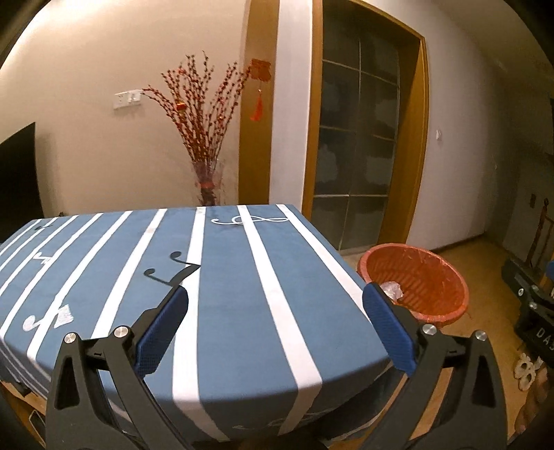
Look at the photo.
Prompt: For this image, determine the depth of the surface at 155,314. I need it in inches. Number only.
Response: 3.1

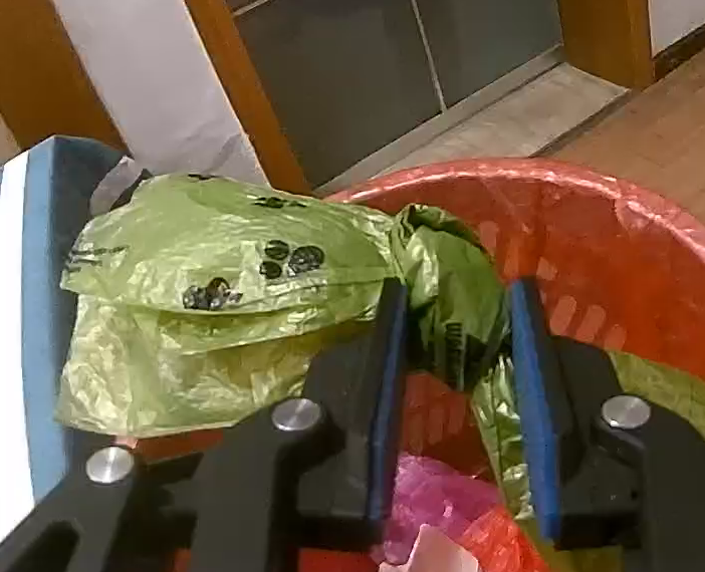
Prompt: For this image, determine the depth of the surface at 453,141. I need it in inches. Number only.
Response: 63.1

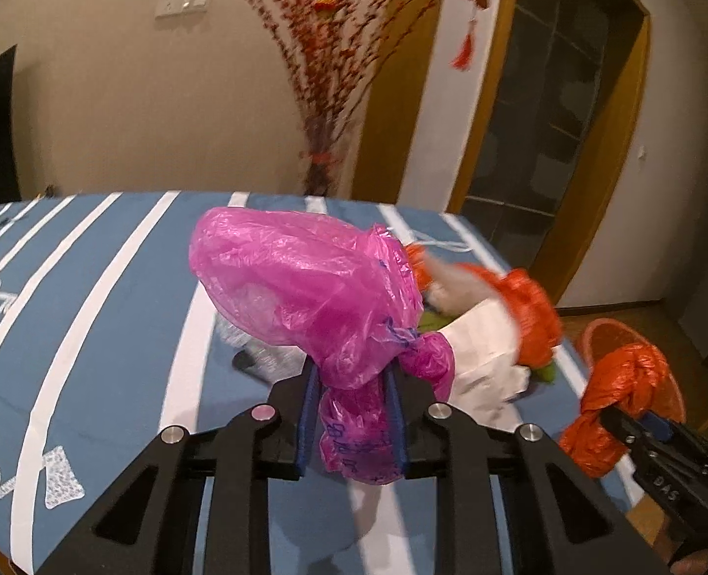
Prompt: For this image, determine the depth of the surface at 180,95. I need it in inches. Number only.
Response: 25.5

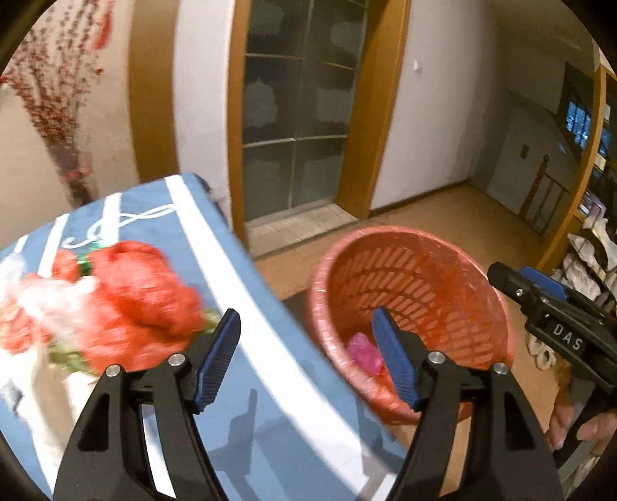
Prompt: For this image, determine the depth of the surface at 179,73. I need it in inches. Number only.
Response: 21.3

